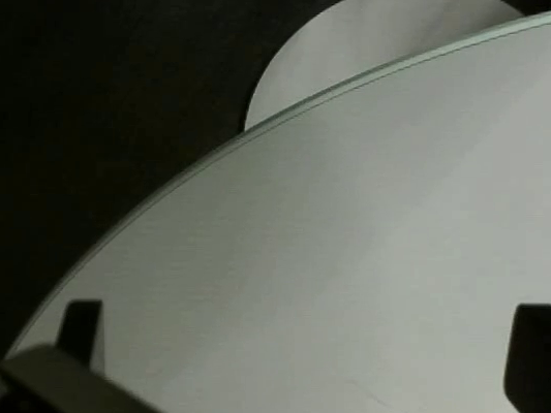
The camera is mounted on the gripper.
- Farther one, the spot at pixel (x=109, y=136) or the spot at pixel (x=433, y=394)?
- the spot at pixel (x=109, y=136)
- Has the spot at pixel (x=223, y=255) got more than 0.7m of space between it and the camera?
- nope
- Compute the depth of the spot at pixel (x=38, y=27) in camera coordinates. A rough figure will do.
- about 1.20m
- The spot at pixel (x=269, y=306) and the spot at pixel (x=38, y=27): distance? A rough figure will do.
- about 0.94m
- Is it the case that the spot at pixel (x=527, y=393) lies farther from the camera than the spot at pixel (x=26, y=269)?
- nope
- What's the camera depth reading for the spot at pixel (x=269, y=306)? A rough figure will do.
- about 0.41m
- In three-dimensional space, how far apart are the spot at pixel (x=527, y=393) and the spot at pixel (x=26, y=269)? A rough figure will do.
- about 1.35m
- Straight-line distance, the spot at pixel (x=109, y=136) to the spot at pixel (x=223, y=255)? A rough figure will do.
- about 0.93m
